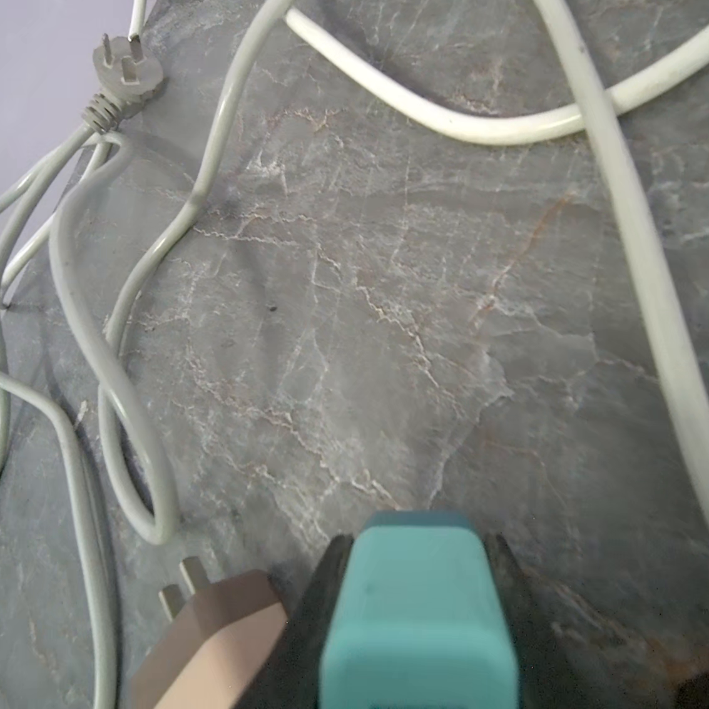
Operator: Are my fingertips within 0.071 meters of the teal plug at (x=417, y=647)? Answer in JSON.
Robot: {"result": true}
